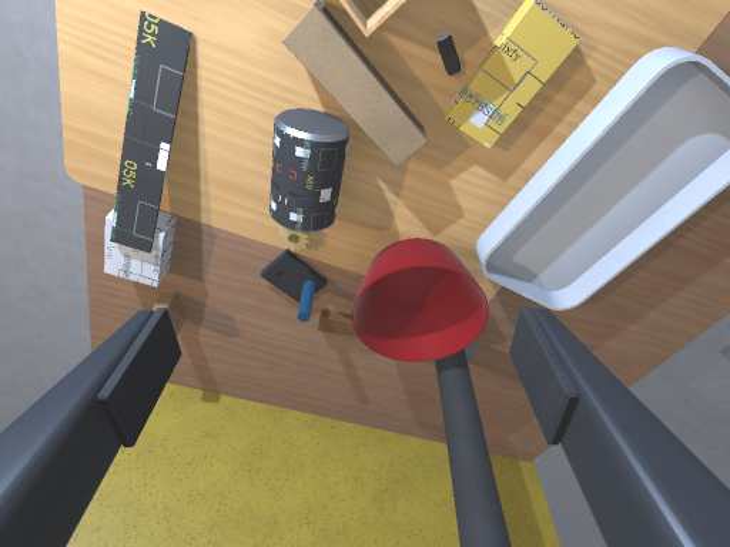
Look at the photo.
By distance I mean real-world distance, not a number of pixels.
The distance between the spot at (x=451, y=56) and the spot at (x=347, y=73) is 10 centimeters.
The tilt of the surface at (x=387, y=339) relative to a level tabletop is 77°.
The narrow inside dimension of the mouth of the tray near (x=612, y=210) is 15 centimeters.
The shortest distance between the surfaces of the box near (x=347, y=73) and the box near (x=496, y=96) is 2 centimeters.
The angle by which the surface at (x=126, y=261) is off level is 0°.
